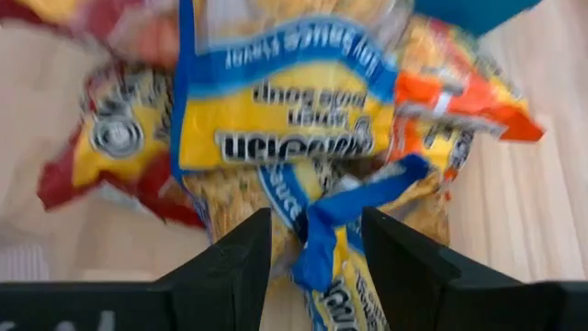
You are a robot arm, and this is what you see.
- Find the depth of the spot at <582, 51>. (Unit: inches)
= 13.1
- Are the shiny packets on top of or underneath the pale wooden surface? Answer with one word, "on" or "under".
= On
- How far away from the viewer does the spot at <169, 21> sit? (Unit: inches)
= 6.1
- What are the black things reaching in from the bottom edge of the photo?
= The gripper's fingers
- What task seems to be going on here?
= The gripper seems to be picking up a packet from a pile.
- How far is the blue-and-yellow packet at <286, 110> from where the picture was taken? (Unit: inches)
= 5.3
